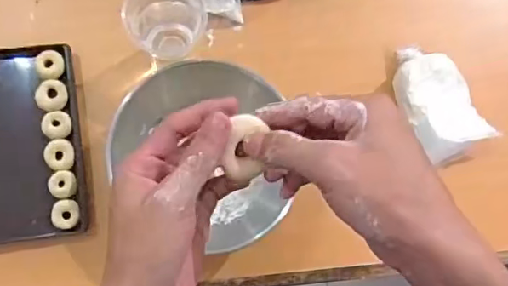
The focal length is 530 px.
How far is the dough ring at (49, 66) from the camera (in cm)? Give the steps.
Opposite edges: (49, 49), (49, 79)
Real size ≈ 3.8 cm
Size in pixels = 79 − 49 = 30 px
Depth = focal length × real size ÷ size in pixels = 530 × 3.8 ÷ 30 = 67.1 cm
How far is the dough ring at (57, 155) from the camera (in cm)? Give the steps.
Opposite edges: (58, 139), (58, 171)
Real size ≈ 4.0 cm
Size in pixels = 171 − 139 = 32 px
Depth = focal length × real size ÷ size in pixels = 530 × 4.0 ÷ 32 = 66.2 cm
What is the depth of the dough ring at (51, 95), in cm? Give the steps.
Opposite edges: (34, 95), (68, 95)
Real size ≈ 4.3 cm
Size in pixels = 68 − 34 = 34 px
Depth = focal length × real size ÷ size in pixels = 530 × 4.3 ÷ 34 = 67.0 cm
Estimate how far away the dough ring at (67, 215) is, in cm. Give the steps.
Opposite edges: (65, 199), (65, 231)
Real size ≈ 3.9 cm
Size in pixels = 231 − 199 = 32 px
Depth = focal length × real size ÷ size in pixels = 530 × 3.9 ÷ 32 = 64.6 cm
